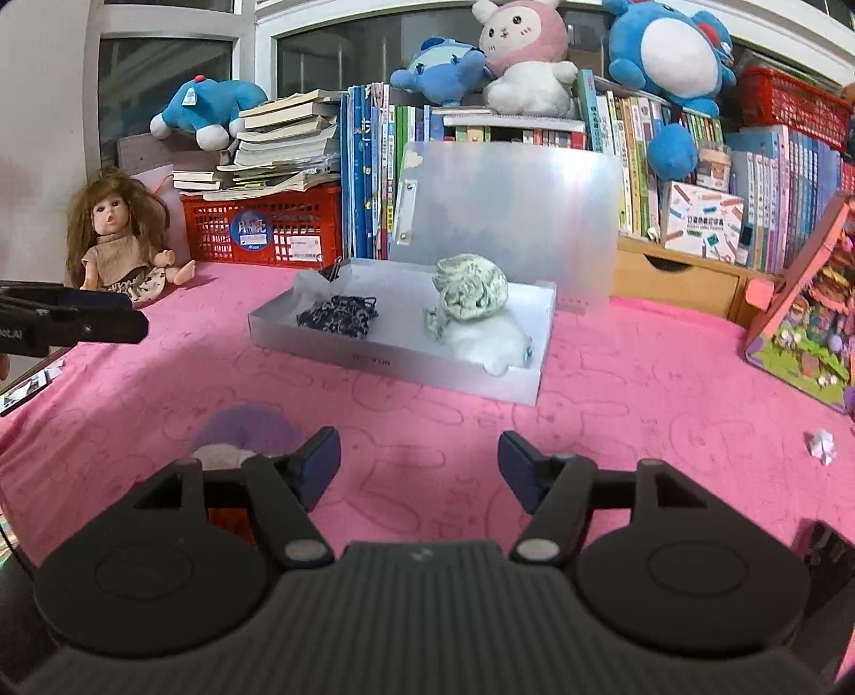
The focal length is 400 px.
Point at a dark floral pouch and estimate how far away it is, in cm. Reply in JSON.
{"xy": [340, 315], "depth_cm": 40.8}
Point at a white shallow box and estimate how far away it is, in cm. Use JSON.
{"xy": [396, 366], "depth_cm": 35.1}
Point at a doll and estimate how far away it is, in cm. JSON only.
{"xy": [115, 240], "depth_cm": 48.8}
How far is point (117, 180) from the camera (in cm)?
46.3
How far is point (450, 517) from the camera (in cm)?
22.7
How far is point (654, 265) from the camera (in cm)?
48.7
